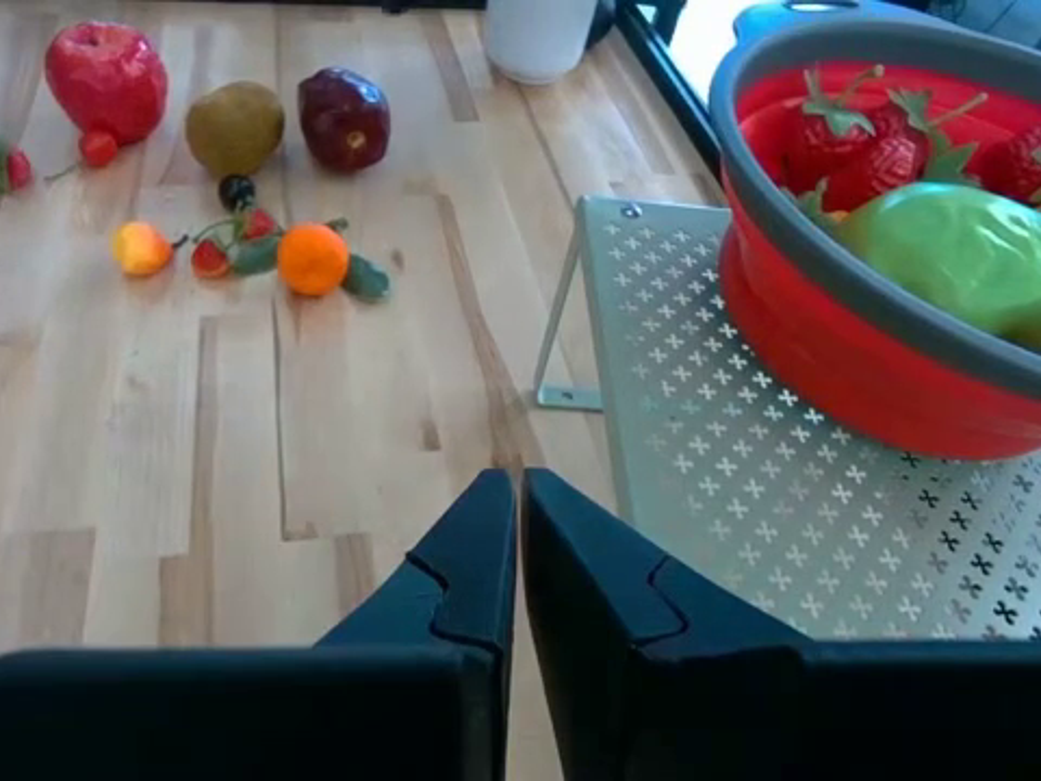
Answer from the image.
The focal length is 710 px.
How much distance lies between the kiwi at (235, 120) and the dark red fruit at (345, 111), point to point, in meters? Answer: 0.075 m
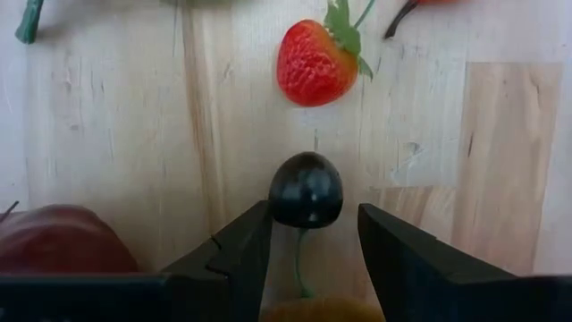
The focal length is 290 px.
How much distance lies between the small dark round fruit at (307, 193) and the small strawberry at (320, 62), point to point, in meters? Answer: 0.042 m
